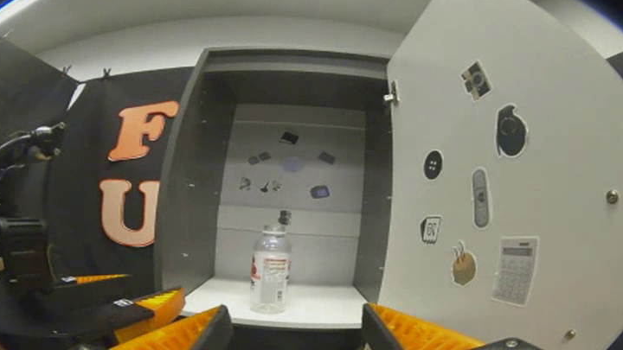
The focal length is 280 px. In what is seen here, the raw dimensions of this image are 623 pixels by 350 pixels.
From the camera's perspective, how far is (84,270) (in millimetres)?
635

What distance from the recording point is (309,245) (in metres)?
0.596

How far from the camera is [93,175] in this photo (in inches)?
28.47

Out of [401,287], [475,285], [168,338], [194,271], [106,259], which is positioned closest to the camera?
[168,338]

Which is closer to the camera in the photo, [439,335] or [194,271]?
[439,335]

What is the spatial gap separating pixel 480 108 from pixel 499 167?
0.062m

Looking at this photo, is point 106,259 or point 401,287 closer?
point 401,287

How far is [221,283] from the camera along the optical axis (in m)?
0.512

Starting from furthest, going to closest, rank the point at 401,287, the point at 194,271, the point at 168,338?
the point at 194,271, the point at 401,287, the point at 168,338

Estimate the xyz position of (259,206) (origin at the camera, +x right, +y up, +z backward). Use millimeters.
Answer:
(-118, -79, -608)

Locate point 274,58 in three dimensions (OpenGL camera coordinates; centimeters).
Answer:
(-6.4, 24.7, -46.8)

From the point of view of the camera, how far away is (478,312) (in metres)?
0.148

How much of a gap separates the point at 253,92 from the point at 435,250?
20.16 inches

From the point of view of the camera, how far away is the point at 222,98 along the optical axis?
548 mm

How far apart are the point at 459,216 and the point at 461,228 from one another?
1.3cm

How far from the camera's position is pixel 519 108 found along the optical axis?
0.142 metres

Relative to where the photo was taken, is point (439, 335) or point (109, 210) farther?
point (109, 210)

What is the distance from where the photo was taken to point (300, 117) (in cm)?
67.7

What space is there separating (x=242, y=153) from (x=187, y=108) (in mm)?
264

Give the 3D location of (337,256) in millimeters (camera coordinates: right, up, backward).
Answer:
(61, -206, -593)

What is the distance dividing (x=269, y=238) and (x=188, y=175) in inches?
6.92

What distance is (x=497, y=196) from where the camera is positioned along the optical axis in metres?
0.162

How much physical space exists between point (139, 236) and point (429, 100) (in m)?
0.817
